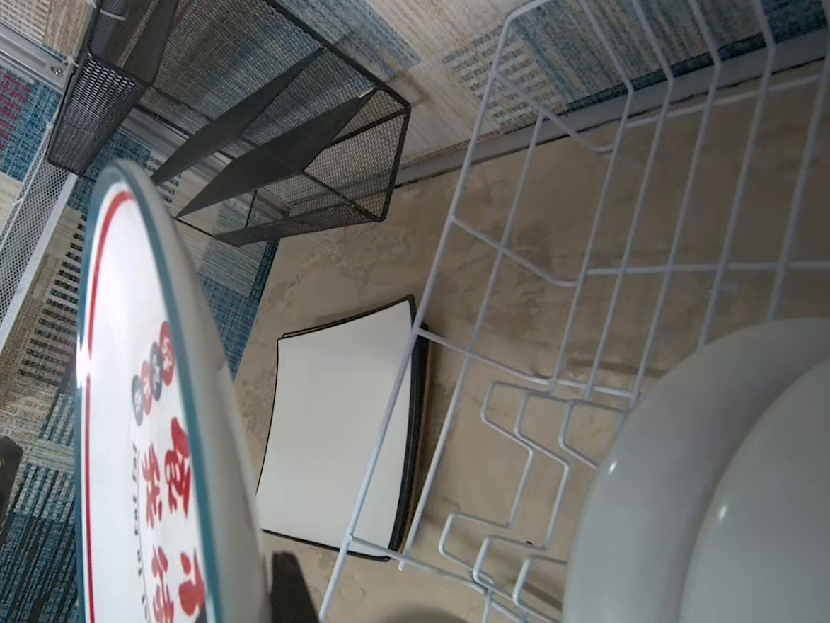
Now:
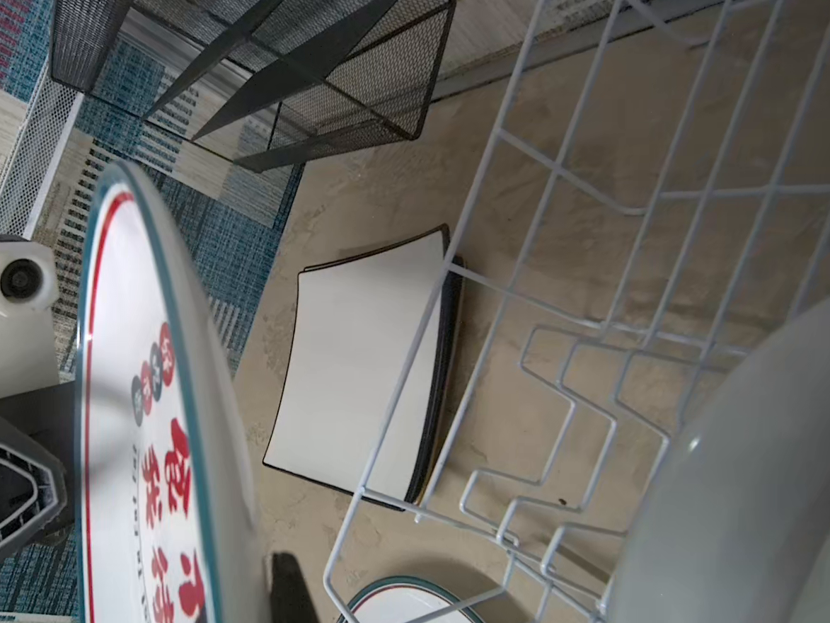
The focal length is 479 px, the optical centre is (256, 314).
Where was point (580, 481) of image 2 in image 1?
[542, 522]
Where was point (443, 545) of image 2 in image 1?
[425, 595]
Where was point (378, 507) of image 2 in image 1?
[363, 561]
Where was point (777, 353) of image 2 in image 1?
[664, 392]
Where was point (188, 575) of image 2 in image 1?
moved
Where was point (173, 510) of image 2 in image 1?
moved
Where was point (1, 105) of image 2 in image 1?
out of view
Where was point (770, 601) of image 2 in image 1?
[673, 576]
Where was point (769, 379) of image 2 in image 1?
[659, 411]
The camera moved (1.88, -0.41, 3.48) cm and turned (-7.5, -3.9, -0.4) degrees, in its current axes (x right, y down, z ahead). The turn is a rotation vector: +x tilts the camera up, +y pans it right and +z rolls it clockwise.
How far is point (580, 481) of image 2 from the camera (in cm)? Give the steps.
In image 1: (542, 522)
Lens distortion: small, but non-square pixels can throw off triangulation
Depth by eye ~ 29.9 cm
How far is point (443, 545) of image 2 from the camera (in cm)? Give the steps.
In image 1: (425, 595)
Lens distortion: small, but non-square pixels can throw off triangulation
Depth by eye ~ 36.7 cm
